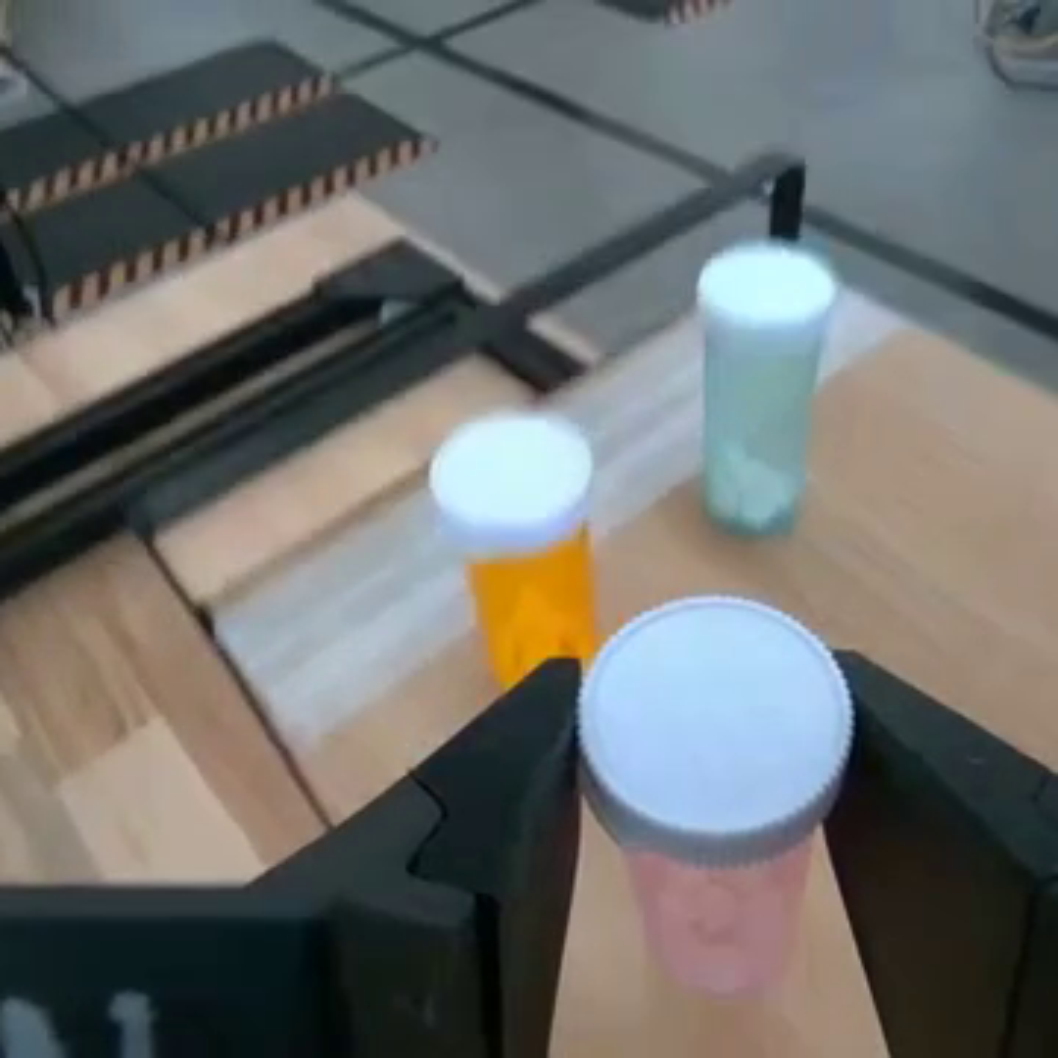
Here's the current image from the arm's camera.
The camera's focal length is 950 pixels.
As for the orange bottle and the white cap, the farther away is the orange bottle.
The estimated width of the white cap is 25 mm.
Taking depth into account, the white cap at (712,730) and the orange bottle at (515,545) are 68 mm apart.
